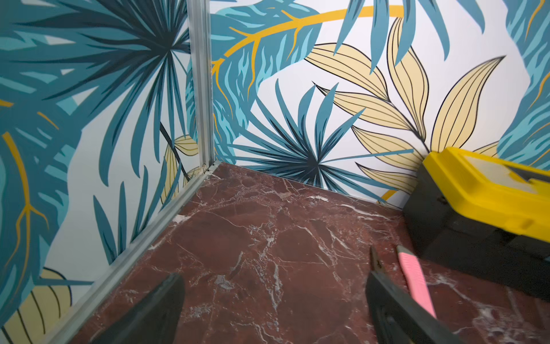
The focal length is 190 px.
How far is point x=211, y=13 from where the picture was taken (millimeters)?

404 millimeters

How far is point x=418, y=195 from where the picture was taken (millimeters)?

434 millimeters

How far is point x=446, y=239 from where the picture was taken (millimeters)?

345 millimeters

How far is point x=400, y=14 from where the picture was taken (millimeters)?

349 millimeters

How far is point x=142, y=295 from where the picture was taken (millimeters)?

269 millimeters

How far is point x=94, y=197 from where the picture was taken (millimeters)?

283 millimeters

